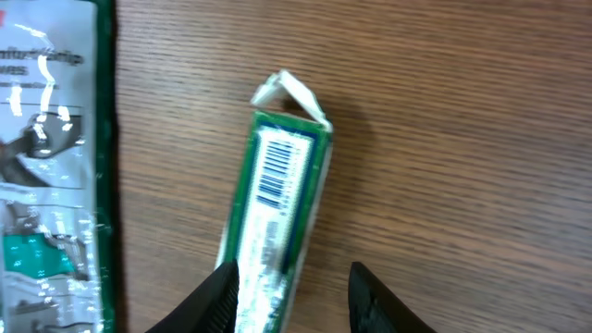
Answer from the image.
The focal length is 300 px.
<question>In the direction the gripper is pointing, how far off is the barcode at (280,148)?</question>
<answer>0.032 metres</answer>
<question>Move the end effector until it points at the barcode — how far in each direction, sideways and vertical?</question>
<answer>0.005 metres left and 0.031 metres up</answer>
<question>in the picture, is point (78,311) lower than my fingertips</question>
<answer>yes</answer>
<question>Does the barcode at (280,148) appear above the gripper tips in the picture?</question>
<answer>yes</answer>
